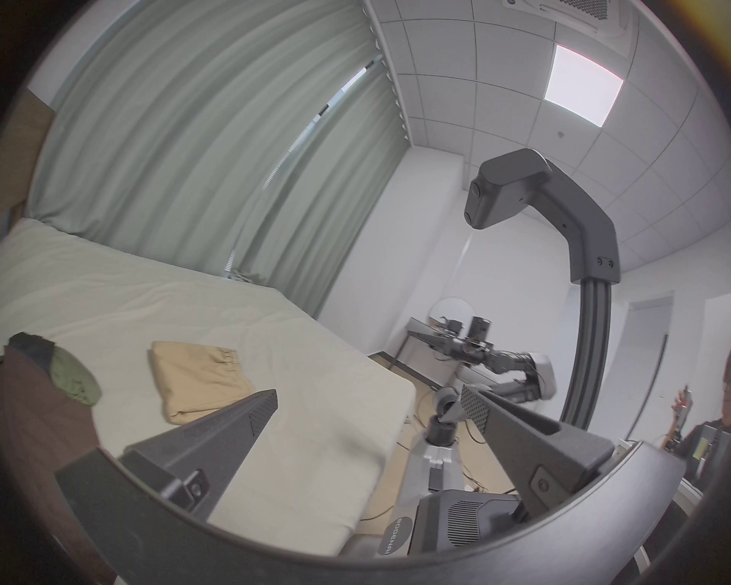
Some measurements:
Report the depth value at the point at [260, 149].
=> about 103.7 cm
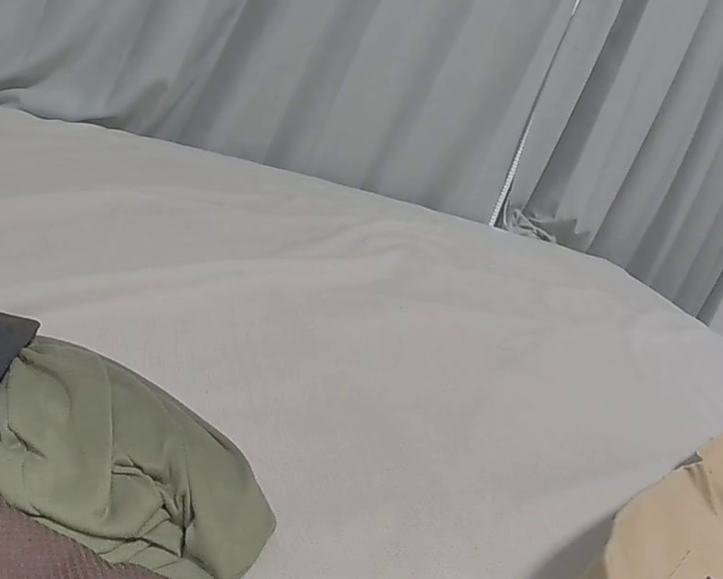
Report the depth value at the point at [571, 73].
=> about 122.4 cm
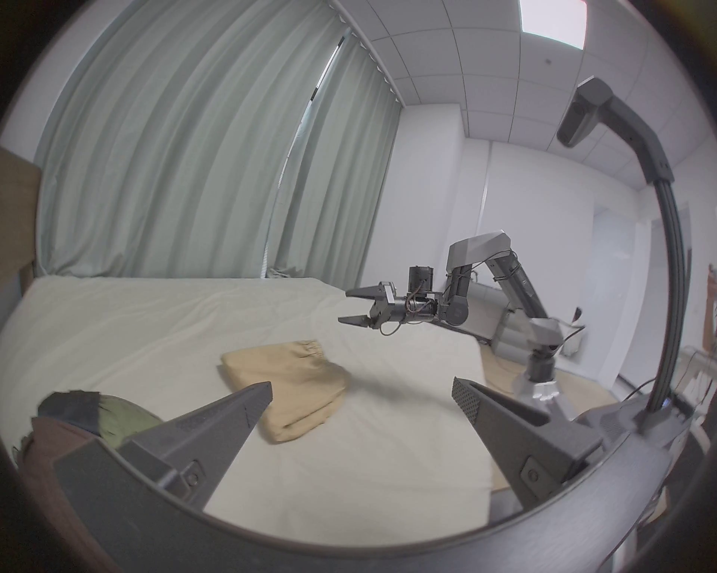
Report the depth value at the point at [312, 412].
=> about 32.7 cm
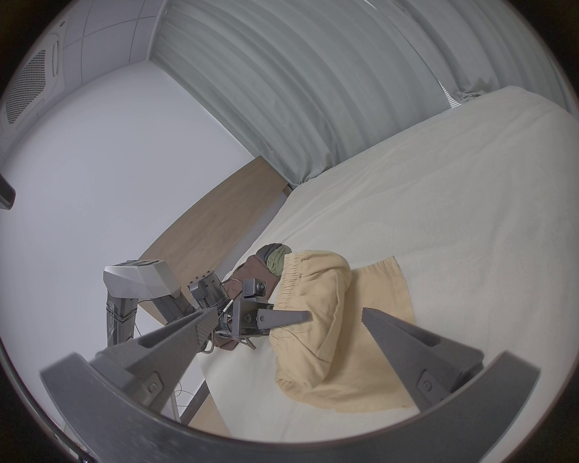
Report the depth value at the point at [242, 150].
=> about 136.6 cm
